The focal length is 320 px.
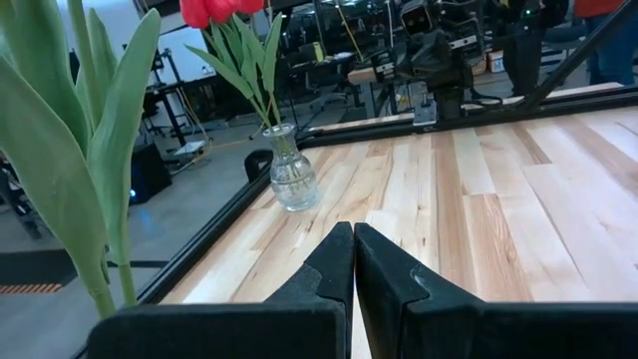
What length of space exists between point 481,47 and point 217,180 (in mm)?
3172

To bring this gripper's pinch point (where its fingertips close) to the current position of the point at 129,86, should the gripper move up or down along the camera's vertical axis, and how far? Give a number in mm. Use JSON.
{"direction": "up", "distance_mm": 54}

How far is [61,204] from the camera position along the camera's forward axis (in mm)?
101

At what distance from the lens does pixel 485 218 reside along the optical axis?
0.39 meters

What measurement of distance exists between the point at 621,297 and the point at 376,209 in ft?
0.90

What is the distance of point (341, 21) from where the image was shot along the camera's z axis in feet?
14.35

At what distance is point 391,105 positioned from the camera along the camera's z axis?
3047mm

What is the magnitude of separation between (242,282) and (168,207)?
294.7 centimetres

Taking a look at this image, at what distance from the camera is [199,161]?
13.726ft

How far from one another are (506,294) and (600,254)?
0.10m

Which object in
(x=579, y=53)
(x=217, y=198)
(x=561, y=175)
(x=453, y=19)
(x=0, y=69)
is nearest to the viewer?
(x=0, y=69)

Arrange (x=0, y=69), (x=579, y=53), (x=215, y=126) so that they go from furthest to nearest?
(x=215, y=126) > (x=579, y=53) > (x=0, y=69)

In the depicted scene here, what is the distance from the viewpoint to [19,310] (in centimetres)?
199.5

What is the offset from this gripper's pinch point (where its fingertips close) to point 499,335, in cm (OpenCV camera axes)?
(1.0, -0.2, -7.4)

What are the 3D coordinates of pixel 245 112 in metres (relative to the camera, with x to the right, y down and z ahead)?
(-1.321, -1.214, 5.563)

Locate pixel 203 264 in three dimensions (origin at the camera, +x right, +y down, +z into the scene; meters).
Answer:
(-0.164, 0.114, 0.446)

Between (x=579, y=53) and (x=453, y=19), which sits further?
(x=579, y=53)

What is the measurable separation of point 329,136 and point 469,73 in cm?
35.1

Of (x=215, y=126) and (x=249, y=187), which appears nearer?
(x=249, y=187)

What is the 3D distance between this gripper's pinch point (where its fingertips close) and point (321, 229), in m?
0.35

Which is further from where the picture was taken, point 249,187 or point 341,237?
point 249,187

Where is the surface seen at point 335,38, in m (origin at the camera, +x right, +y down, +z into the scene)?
(0.183, -2.008, 4.480)

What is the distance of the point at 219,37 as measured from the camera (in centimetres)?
40.3

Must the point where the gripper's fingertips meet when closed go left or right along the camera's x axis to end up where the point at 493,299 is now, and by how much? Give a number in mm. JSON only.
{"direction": "right", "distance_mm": 144}

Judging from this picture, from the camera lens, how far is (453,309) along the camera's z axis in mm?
41

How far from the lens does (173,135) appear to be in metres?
5.07

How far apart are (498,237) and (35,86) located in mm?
398
